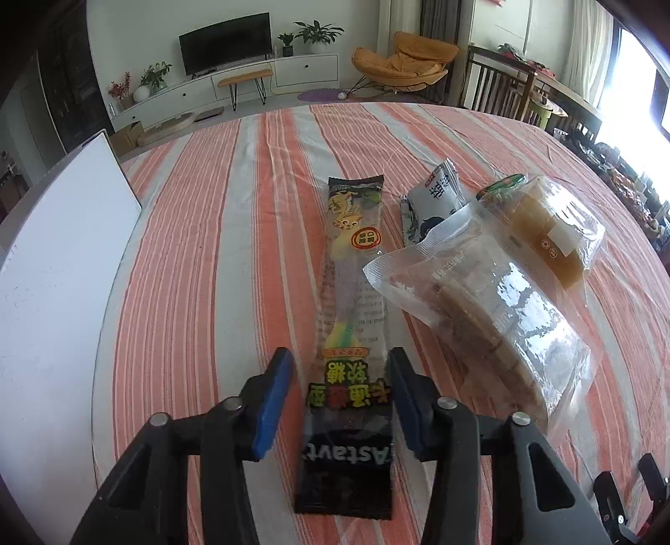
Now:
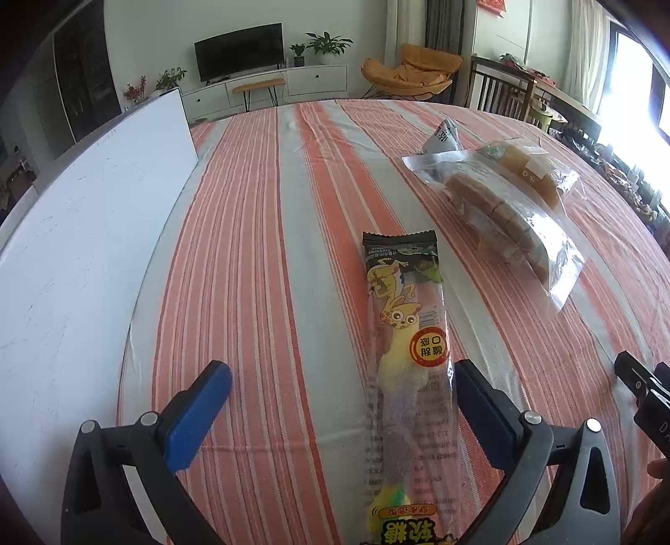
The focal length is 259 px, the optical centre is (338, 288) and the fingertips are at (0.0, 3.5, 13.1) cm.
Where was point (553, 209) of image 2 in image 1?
[570, 292]
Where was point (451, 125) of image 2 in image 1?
[450, 170]
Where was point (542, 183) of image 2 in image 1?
[565, 263]
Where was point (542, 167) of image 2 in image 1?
[569, 238]
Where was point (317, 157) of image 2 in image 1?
[268, 212]
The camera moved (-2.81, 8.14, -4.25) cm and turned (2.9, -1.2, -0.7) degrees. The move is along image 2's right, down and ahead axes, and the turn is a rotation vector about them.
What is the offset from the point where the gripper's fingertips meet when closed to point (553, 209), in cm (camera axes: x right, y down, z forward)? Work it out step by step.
In image 1: (570, 292)
Lens distortion: too large to triangulate
Depth by eye ≈ 16.0 cm
Right of the camera ≈ 18.9 cm
Down from the camera ≈ -6.9 cm
From the fingertips = (right, down, depth) - fingertips = (18.9, -6.9, 16.0) - (0.0, 3.5, 13.1) = (18.9, -10.4, 2.9) cm
Would the fingertips close on that exact spot? no
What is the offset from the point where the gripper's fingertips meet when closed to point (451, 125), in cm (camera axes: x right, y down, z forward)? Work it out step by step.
In image 1: (450, 170)
Lens distortion: too large to triangulate
Depth by eye ≈ 18.1 cm
Right of the camera ≈ 10.1 cm
Down from the camera ≈ -14.5 cm
From the fingertips = (right, down, depth) - fingertips = (10.1, -14.5, 18.1) - (0.0, 3.5, 13.1) = (10.1, -18.0, 5.0) cm
Would the fingertips close on that exact spot? no
